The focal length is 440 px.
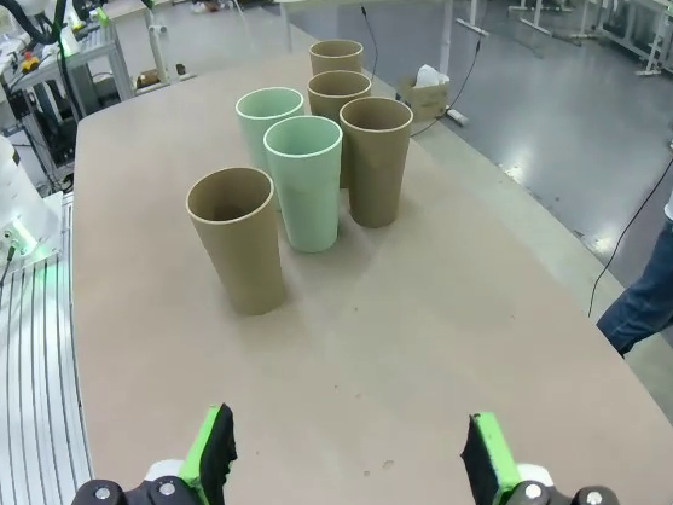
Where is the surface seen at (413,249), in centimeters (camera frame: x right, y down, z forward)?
(10.2, -0.5, 56.6)

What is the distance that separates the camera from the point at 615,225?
6.174 ft

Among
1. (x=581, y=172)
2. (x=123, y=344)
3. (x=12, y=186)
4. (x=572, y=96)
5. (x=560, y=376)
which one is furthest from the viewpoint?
(x=572, y=96)

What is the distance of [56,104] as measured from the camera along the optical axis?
2.318 meters

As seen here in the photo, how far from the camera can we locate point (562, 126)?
2522 millimetres

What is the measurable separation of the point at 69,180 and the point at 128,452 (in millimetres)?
2417

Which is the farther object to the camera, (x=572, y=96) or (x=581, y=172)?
(x=572, y=96)

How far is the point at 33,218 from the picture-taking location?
2.528 feet

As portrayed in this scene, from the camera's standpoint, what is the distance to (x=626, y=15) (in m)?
3.700

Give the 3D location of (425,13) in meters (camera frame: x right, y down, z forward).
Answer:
(0.980, -2.599, 4.138)

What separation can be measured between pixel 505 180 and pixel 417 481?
2.021 m

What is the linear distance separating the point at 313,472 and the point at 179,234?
15.42 inches

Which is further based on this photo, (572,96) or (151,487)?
(572,96)

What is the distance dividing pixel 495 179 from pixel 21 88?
2584 mm

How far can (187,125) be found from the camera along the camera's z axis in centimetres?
82.9

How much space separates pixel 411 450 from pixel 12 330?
74.7 centimetres

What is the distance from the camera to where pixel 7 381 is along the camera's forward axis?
0.580 meters

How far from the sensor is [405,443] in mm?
389

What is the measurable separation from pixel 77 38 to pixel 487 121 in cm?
263.8

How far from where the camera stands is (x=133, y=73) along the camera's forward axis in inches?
134.05

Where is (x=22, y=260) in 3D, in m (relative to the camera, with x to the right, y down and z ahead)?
(-0.675, 0.005, 0.758)

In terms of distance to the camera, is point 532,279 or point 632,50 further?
point 632,50

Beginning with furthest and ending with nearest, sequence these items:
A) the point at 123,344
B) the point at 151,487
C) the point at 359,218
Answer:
the point at 359,218 → the point at 123,344 → the point at 151,487
